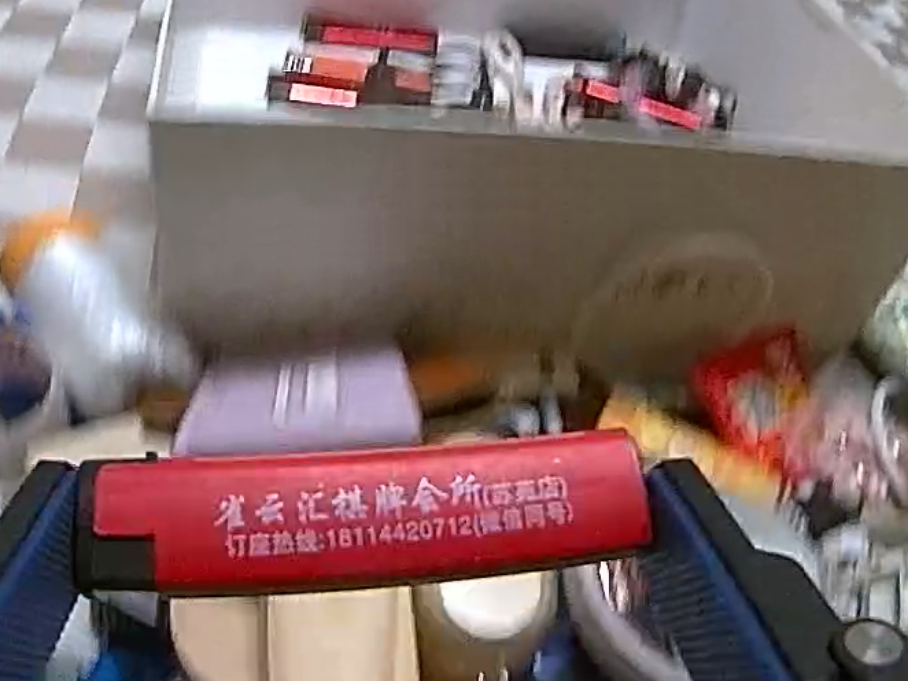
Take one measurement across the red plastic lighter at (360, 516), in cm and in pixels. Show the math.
True span ≈ 1.8 cm
Opposite edges: (356, 452), (365, 588)
Apparent span = sqrt((365 - 356)^2 + (588 - 452)^2) = 136 px
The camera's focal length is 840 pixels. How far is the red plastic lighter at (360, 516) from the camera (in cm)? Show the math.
Distance from the camera = focal length * true span / apparent span = 840 * 1.8 / 136 = 11.1 cm
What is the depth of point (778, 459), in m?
0.287
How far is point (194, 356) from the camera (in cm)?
27.3
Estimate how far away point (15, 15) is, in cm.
47.3
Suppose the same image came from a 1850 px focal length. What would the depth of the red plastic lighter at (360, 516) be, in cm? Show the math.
Distance from the camera = focal length * true span / apparent span = 1850 * 1.8 / 136 = 24.5 cm
